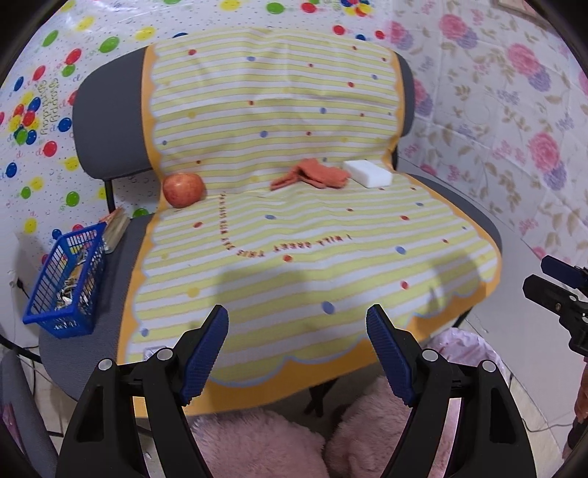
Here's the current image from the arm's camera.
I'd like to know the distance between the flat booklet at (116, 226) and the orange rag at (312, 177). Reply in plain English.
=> The orange rag at (312, 177) lies at a distance from the flat booklet at (116, 226) of about 37.5 centimetres.
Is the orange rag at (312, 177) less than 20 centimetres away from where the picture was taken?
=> No
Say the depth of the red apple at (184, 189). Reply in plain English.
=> The depth of the red apple at (184, 189) is 36.1 centimetres.
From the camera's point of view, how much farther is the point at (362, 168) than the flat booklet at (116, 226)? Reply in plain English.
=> The point at (362, 168) is more remote from the camera than the flat booklet at (116, 226) by 14.8 centimetres.
